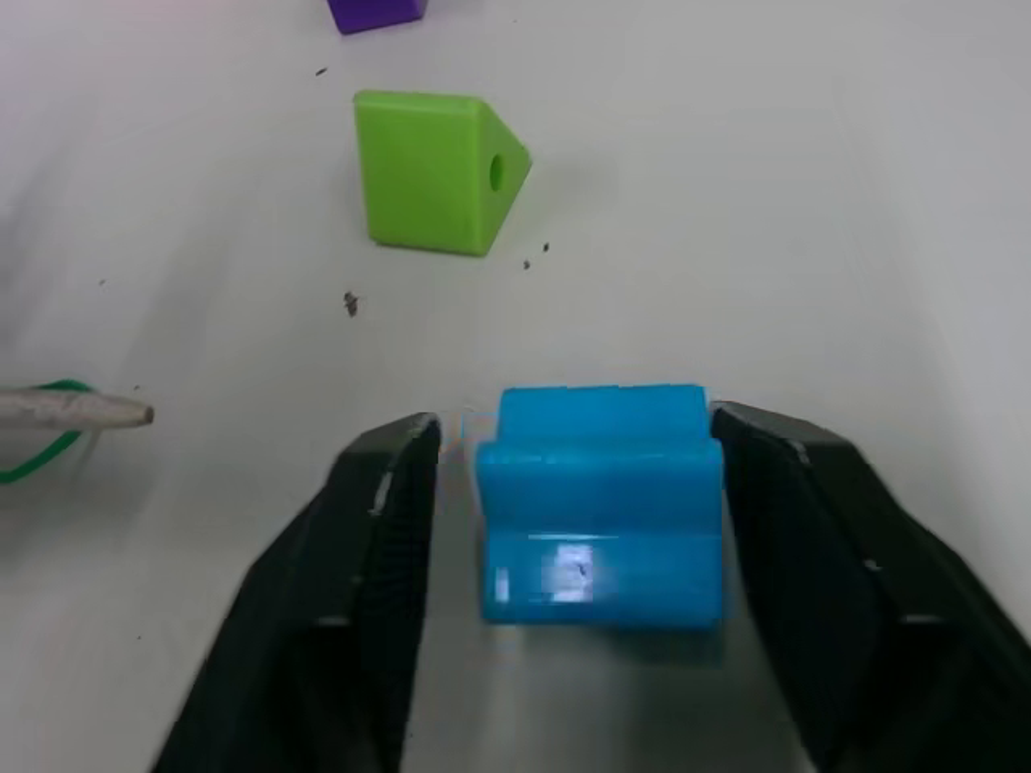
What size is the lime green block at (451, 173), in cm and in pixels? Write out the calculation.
Real size ≈ 3.6 cm
Edges: (361, 167), (523, 179)
Size in the image = sqrt((523 - 361)^2 + (179 - 167)^2) = 162 px
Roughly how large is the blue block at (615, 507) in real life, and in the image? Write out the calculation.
Real size ≈ 3.1 cm
Edges: (484, 509), (721, 506)
Size in the image = sqrt((721 - 484)^2 + (509 - 506)^2) = 237 px
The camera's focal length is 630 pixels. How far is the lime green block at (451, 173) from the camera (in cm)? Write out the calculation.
Depth = focal length * real size / size in the image = 630 * 3.6 / 162 = 14.0 cm
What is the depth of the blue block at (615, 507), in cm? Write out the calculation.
Depth = focal length * real size / size in the image = 630 * 3.1 / 237 = 8.2 cm
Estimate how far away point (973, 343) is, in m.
0.103
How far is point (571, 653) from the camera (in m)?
0.085
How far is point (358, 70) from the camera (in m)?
0.198
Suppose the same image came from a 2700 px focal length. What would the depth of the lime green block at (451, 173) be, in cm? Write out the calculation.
Depth = focal length * real size / size in the image = 2700 * 3.6 / 162 = 60.0 cm
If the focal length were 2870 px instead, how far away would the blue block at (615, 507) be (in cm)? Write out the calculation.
Depth = focal length * real size / size in the image = 2870 * 3.1 / 237 = 37.5 cm
